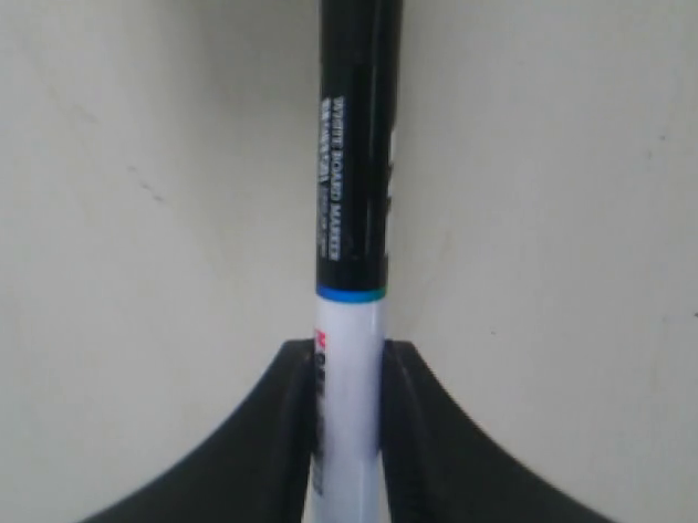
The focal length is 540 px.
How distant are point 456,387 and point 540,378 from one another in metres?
0.03

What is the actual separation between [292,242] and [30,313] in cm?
10.6

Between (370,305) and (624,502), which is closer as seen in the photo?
(370,305)

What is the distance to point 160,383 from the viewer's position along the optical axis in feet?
0.67

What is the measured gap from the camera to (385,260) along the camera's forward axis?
0.338 feet

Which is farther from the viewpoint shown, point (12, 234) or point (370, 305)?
point (12, 234)

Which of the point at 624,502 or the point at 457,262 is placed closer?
the point at 457,262

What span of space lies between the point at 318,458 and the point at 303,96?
0.09 metres

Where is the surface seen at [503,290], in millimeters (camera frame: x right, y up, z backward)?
(44, -8, -155)

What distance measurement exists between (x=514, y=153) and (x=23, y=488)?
0.26 metres

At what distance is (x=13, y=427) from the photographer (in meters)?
0.23

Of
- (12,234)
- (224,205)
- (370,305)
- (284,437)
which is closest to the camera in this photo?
(284,437)

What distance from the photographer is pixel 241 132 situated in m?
0.14

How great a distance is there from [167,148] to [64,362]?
0.10 metres

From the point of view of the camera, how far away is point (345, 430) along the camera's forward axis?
107 mm

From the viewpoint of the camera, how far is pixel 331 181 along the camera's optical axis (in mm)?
97

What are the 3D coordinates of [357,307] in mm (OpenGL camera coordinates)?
(2, -9, -102)

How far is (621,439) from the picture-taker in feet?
0.58

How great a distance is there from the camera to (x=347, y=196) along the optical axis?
96 mm

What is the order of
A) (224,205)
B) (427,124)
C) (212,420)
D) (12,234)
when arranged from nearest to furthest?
(427,124)
(224,205)
(12,234)
(212,420)

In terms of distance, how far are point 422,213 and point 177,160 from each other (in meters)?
0.07

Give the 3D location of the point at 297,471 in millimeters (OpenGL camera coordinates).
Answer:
(-8, -34, -89)

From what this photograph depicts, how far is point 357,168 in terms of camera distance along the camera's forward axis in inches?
3.72
